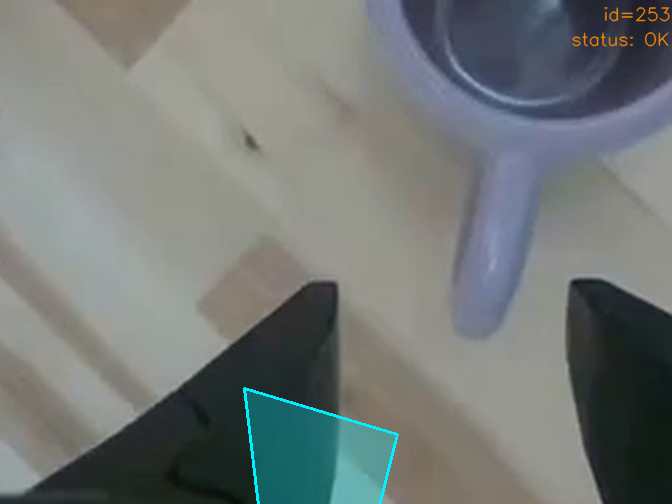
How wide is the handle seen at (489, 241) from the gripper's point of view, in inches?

0.6 inches

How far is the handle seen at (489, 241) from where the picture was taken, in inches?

The camera is 7.7 inches from the handle seen at (489, 241).

